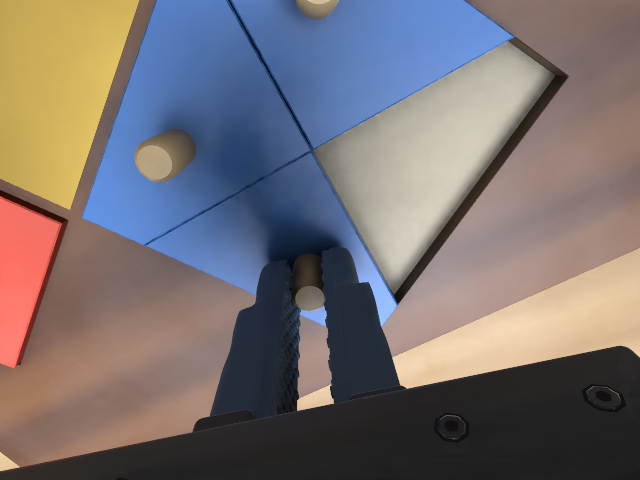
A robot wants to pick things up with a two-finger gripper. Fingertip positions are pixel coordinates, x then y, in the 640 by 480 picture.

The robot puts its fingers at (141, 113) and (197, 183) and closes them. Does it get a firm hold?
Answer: Yes

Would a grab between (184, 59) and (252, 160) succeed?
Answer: No

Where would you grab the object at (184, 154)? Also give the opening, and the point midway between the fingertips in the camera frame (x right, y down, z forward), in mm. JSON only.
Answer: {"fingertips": [[132, 101], [208, 191]], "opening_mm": 36, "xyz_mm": [-49, -30, 130]}

